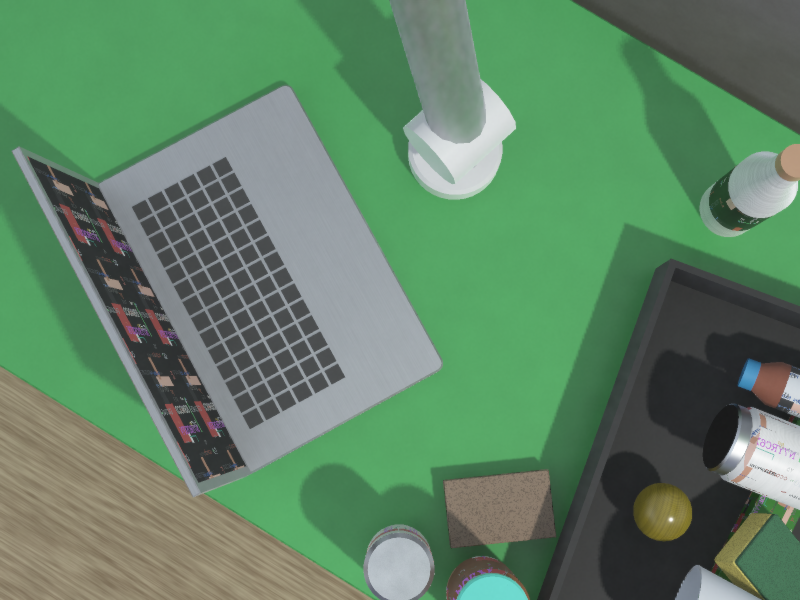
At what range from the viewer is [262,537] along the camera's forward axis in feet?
6.801

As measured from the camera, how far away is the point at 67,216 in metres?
1.124

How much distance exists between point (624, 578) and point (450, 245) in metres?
0.386

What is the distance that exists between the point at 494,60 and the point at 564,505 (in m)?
0.475

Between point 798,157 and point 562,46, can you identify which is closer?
point 798,157

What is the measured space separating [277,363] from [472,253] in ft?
0.766

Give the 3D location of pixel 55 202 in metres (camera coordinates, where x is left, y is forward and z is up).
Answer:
(0.307, 1.111, 0.087)

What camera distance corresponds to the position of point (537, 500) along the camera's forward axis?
125.7 cm

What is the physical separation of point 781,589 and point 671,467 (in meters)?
0.161

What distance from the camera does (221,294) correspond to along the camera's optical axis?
129.2 cm

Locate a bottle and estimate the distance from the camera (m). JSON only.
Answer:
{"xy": [751, 192], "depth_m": 1.160}

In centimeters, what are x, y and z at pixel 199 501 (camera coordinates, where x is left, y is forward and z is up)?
(33.4, 207.9, -33.6)

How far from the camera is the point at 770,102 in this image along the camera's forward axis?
5.251 ft

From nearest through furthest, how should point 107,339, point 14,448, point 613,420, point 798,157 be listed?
point 798,157 < point 613,420 < point 107,339 < point 14,448

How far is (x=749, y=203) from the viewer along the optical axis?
1.171 metres

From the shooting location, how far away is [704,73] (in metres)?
1.634

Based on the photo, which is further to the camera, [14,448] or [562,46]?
[14,448]

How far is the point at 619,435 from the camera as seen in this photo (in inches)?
50.65
